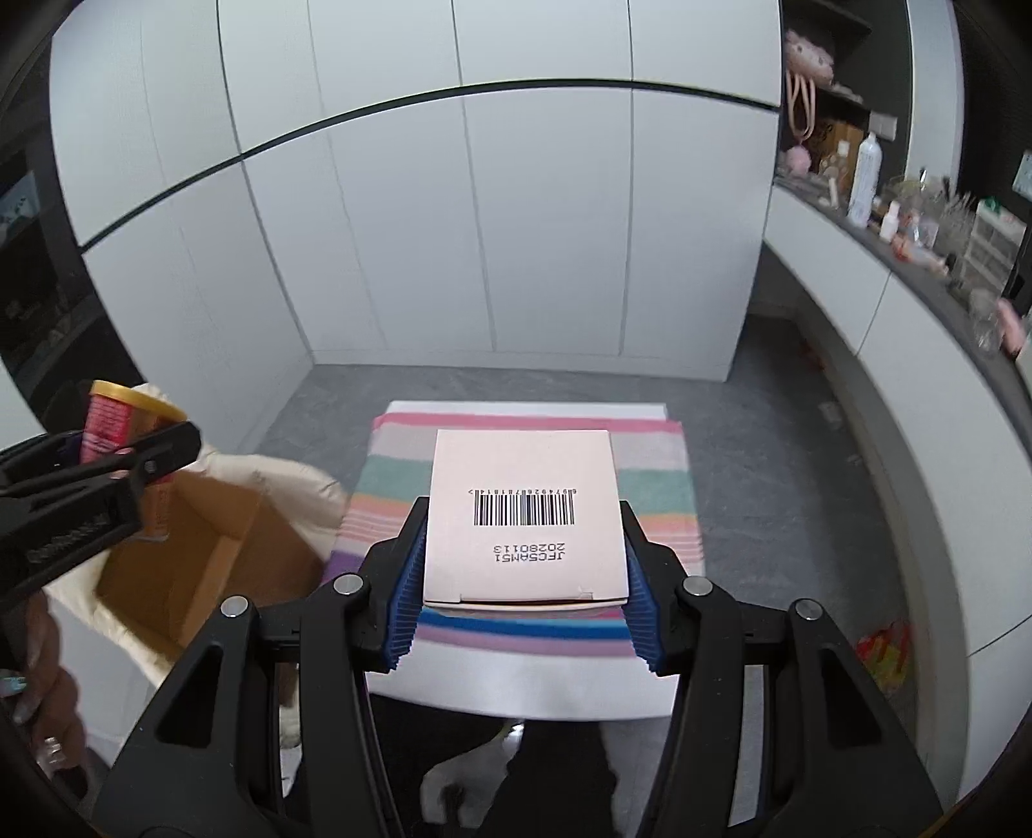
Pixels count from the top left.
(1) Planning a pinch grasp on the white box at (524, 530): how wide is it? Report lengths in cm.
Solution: Roughly 4.8 cm.
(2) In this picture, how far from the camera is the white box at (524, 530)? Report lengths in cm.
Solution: 9.4 cm or so.
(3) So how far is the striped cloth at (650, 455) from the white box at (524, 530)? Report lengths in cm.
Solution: I get 60.0 cm.
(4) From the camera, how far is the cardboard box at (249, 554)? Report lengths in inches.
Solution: About 15.3 in.
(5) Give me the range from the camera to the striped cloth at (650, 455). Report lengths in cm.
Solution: About 64.9 cm from the camera.
